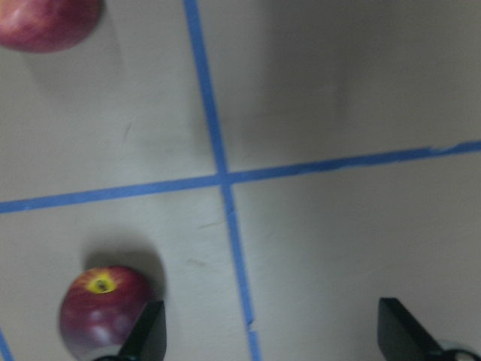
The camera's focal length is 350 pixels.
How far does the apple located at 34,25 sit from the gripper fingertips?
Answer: roughly 20.5 cm
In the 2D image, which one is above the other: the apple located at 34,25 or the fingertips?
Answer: the apple located at 34,25
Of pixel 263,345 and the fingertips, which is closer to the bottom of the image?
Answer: pixel 263,345
